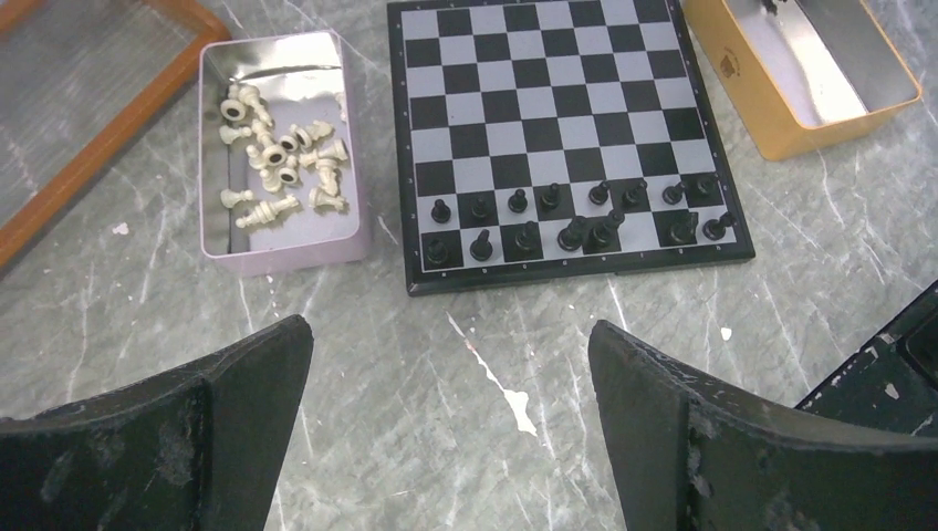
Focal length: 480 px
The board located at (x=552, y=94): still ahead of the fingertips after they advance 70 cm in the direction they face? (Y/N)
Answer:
N.
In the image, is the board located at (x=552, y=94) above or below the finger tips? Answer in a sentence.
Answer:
In the image, the board located at (x=552, y=94) is above the finger tips.
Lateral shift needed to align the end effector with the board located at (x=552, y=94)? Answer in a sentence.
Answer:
The lateral shift required before the jaws line up with the board located at (x=552, y=94) is 7.8 cm to the right.
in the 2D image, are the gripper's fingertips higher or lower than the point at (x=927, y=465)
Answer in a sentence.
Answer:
In the 2D image, the gripper's fingertips appear higher than the point at (x=927, y=465).
